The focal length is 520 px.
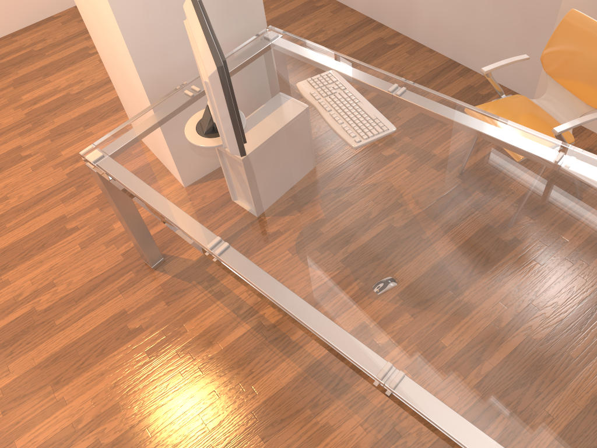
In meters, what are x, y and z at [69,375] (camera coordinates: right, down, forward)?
(-1.00, 0.66, 2.26)

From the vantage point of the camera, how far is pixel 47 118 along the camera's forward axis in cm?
349

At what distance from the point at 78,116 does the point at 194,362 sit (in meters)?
2.07

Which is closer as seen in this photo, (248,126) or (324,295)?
(324,295)

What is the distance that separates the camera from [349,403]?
2047 millimetres

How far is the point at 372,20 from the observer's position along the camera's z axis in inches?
150

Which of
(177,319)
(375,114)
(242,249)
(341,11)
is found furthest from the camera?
(341,11)

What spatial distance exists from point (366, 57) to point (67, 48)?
2.34 m

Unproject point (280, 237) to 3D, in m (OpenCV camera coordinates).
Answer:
(-0.06, 0.04, 1.66)

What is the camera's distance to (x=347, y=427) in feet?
6.53

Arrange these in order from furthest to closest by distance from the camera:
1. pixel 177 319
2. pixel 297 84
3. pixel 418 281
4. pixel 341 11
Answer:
1. pixel 341 11
2. pixel 177 319
3. pixel 297 84
4. pixel 418 281

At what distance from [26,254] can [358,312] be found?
6.76 ft

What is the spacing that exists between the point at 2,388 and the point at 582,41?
287 cm

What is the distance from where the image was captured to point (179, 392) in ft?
7.06

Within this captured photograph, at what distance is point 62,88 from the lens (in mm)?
3699

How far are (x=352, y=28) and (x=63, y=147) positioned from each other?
2.15 meters

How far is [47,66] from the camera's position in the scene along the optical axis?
3911 mm

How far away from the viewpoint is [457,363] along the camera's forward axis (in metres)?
1.33

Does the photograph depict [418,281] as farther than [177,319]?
No

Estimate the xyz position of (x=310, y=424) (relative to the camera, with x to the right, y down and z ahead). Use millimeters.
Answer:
(47, 779, 2012)

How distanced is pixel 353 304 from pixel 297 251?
254 millimetres

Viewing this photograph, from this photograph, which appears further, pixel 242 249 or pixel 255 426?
pixel 255 426

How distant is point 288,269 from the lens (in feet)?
5.16
